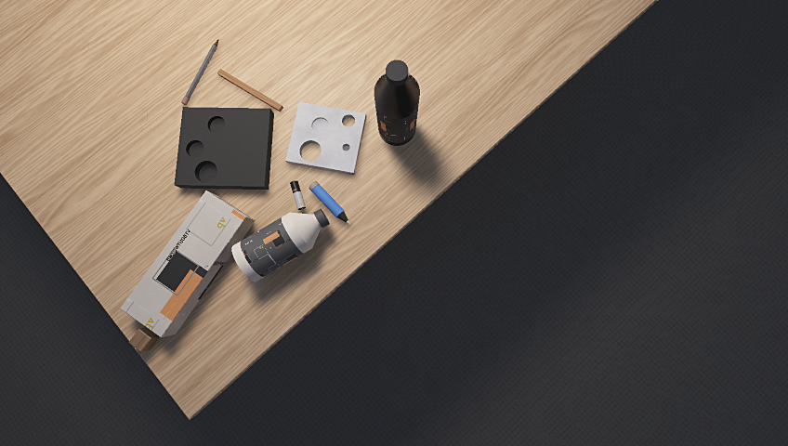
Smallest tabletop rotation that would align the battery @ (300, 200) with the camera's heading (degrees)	15°
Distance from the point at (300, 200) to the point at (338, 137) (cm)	13 centimeters
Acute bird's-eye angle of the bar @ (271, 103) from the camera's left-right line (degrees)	32°
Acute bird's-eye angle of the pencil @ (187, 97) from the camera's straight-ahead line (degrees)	26°
